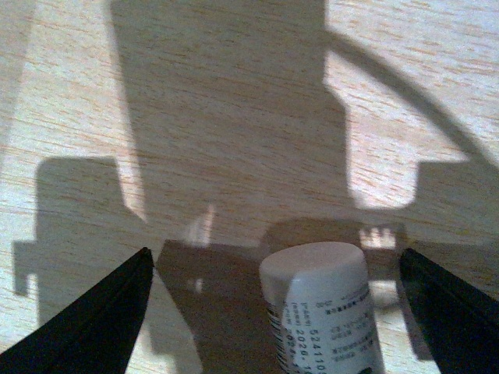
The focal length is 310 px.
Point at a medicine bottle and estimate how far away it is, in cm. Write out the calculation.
Position in the image: (321, 312)
Edge pixels: (270, 320), (372, 304)
Apparent span = √((372 - 270)² + (320 - 304)²) = 103 px
Physical span ≈ 2.8 cm
Distance = focal length × physical span / apparent span = 310 × 2.8 / 103 = 8.4 cm
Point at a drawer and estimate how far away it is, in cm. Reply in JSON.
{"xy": [235, 117], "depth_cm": 10.2}
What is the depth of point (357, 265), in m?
0.083
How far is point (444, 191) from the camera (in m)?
0.099
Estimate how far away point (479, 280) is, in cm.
10.0
